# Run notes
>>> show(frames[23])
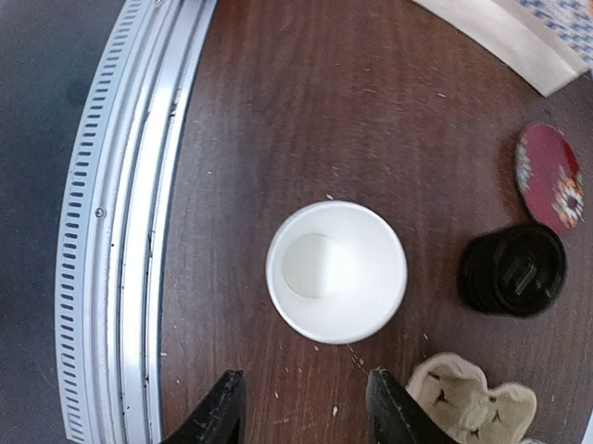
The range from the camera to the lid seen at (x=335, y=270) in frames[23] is 30 cm.
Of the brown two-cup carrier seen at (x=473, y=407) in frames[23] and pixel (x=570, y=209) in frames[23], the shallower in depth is the brown two-cup carrier seen at (x=473, y=407) in frames[23].
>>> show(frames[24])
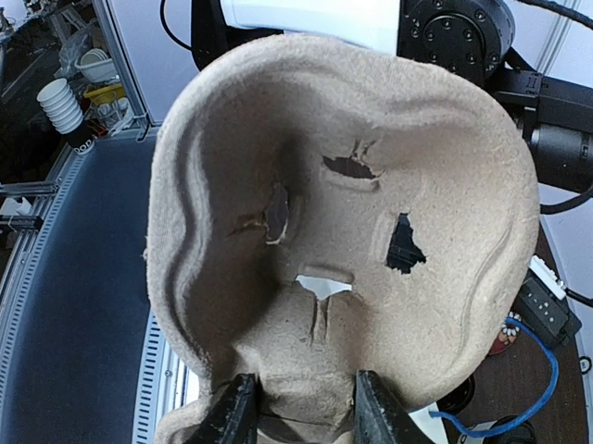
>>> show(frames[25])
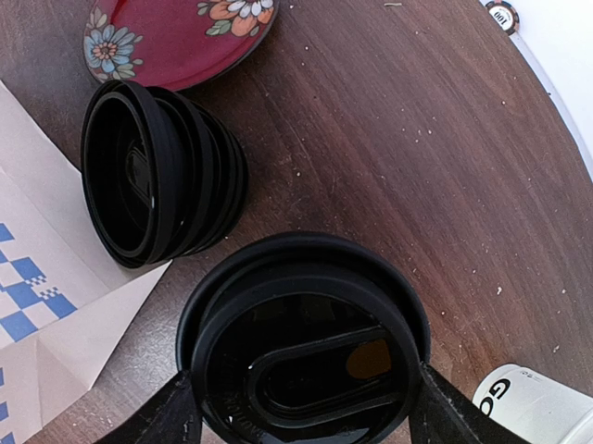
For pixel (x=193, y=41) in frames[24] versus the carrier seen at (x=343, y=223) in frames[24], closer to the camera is the carrier seen at (x=343, y=223) in frames[24].
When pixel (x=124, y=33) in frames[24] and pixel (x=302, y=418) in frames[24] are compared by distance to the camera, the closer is pixel (x=302, y=418) in frames[24].
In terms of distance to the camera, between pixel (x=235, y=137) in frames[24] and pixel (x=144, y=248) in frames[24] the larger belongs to pixel (x=144, y=248) in frames[24].
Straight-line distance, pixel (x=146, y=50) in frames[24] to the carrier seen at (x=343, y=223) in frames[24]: 73 cm.
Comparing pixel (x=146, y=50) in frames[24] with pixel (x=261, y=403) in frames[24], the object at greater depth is pixel (x=146, y=50) in frames[24].
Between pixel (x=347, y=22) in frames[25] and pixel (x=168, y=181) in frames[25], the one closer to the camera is pixel (x=168, y=181) in frames[25].
